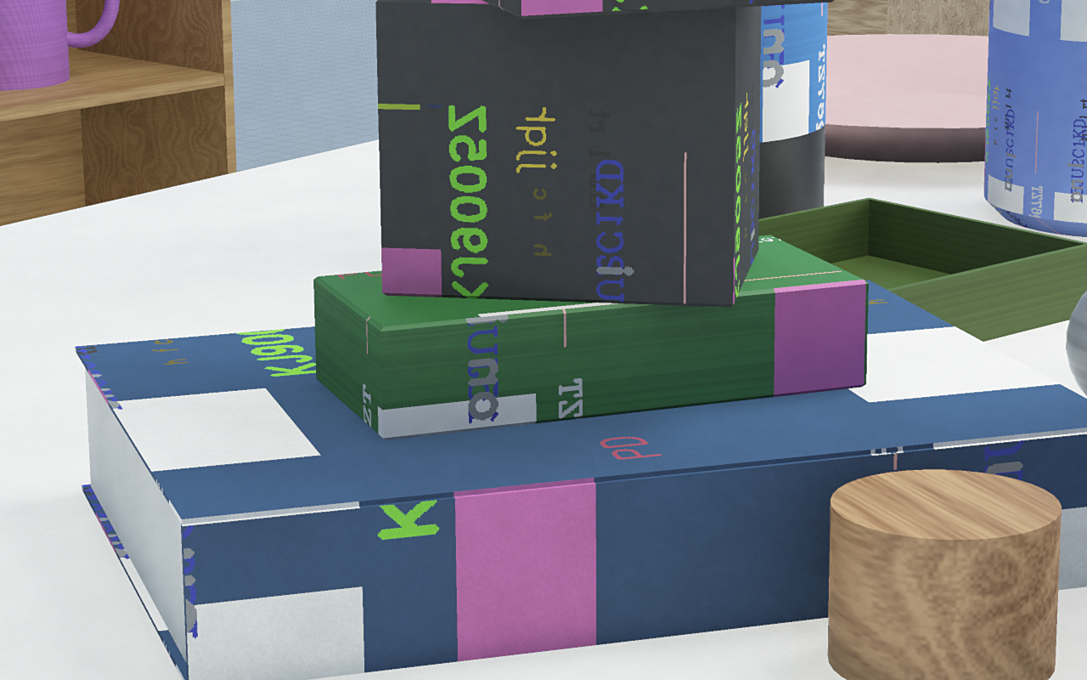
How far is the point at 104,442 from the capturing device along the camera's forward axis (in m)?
0.65

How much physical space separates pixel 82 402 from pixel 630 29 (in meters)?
0.23

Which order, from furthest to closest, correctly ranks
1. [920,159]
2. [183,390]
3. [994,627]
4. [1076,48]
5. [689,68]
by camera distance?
[920,159] > [1076,48] > [183,390] > [689,68] > [994,627]

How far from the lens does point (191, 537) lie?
21.56 inches

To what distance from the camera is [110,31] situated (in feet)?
6.80

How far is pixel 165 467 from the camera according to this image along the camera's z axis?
0.58 m

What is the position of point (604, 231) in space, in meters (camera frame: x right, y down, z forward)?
(0.013, -0.023, 0.604)

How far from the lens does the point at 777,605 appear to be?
1.932ft

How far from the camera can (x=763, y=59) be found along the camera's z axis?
2.886ft

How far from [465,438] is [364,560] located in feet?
0.16

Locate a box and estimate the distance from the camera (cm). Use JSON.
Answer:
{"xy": [585, 349], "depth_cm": 60.7}

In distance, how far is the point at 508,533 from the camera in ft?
1.86

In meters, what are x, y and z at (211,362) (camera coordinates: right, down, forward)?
(-0.076, 0.005, 0.658)

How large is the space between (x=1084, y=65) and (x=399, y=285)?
1.220ft

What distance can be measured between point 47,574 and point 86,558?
0.01 m

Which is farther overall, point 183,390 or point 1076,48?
point 1076,48

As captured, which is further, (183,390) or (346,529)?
(183,390)

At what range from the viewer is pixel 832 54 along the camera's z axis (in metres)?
1.21
